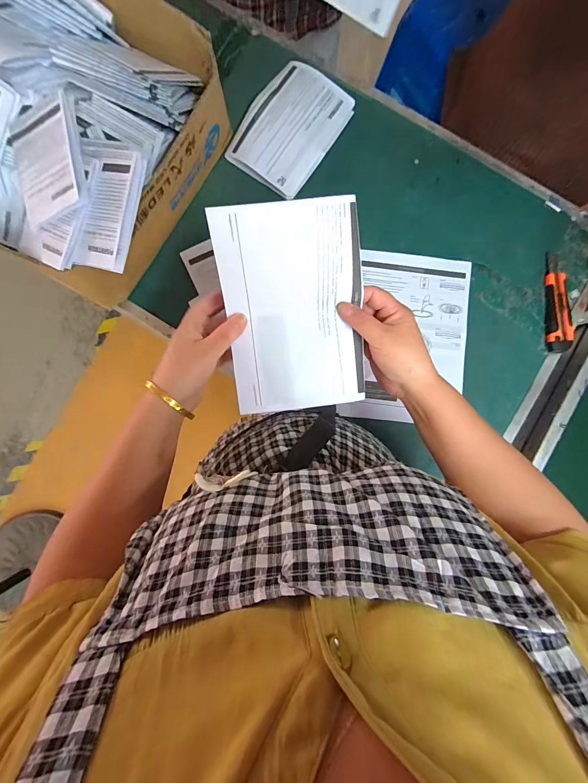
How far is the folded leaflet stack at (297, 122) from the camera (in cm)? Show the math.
Edge pixels: (327, 77), (255, 179)
Real span across the view ≈ 23.0 cm
Span in pixels = √((327 - 255)² + (179 - 77)²) = 125 px
Focal length ≈ 330 px
Distance = focal length · real span / span in pixels = 330 · 23.0 / 125 = 60.7 cm
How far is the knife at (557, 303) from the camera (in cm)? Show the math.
Edge pixels: (554, 256), (557, 353)
Real span across the view ≈ 17.5 cm
Span in pixels = √((557 - 554)² + (353 - 256)²) = 97 px
Distance = focal length · real span / span in pixels = 330 · 17.5 / 97 = 59.5 cm
